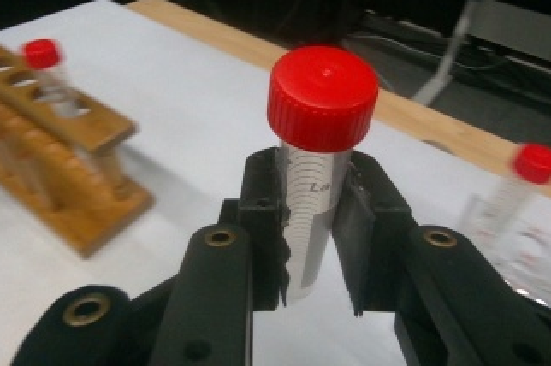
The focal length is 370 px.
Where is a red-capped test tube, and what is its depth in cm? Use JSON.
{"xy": [41, 52], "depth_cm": 21.9}
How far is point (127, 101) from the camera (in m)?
0.407
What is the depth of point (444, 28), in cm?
197.1
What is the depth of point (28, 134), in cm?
33.7
